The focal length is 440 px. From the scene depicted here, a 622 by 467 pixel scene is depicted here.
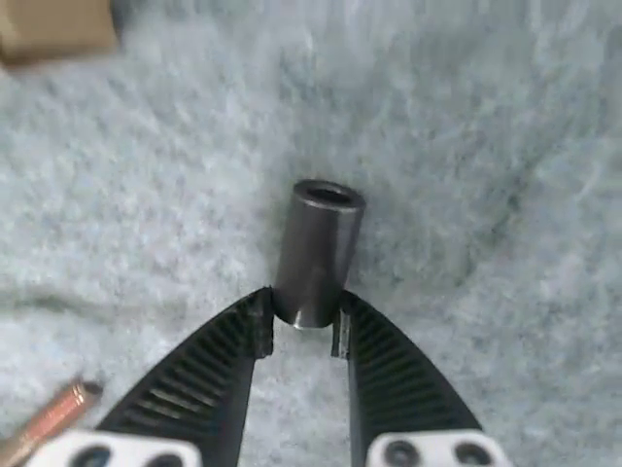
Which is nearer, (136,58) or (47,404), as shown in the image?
(136,58)

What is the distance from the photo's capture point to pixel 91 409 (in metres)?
0.143

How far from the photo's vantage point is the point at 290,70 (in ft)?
0.333

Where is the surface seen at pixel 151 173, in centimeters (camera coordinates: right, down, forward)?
(-4.3, -1.5, 11.2)

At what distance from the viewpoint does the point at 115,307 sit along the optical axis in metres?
0.128

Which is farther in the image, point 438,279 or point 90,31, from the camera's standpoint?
point 438,279

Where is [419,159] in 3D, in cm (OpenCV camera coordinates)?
(2.5, -1.9, 10.9)

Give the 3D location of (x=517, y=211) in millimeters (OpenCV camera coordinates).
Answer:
(51, -6, 113)

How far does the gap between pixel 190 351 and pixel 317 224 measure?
1.57 inches

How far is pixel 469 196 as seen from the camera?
0.368 ft

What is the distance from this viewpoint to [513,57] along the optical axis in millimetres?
99

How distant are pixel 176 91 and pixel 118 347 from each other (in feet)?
0.259

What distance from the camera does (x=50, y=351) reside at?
134 millimetres

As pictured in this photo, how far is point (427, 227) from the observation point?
0.381ft

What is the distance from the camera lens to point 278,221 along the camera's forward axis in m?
0.117

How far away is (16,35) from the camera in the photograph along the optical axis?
0.204ft

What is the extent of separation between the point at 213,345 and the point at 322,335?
39mm

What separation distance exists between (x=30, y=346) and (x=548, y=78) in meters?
0.160

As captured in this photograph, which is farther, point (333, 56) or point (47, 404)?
point (47, 404)

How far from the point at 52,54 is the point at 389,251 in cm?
8.6

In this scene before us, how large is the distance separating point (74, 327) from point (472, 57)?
5.14 inches
